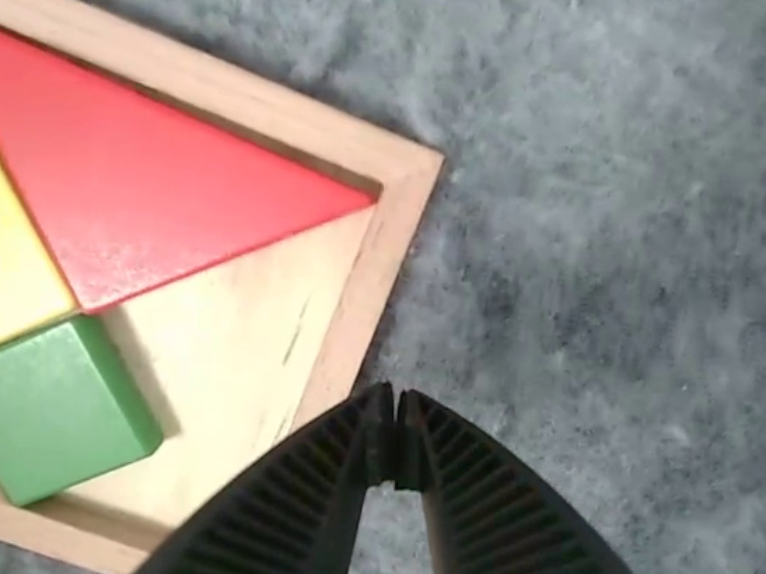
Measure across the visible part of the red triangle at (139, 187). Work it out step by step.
Real span ~ 4.8 cm
Edges: (85, 310), (175, 110)
Span in pixels = sqrt((175 - 85)**2 + (310 - 110)**2) = 219 px
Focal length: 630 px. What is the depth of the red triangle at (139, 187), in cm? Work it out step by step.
Depth = focal length * real span / span in pixels = 630 * 4.8 / 219 = 13.8 cm
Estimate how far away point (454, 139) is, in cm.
14.5
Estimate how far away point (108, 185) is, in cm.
13.6
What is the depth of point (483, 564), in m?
0.086
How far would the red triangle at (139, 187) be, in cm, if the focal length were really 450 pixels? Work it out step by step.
Depth = focal length * real span / span in pixels = 450 * 4.8 / 219 = 9.9 cm
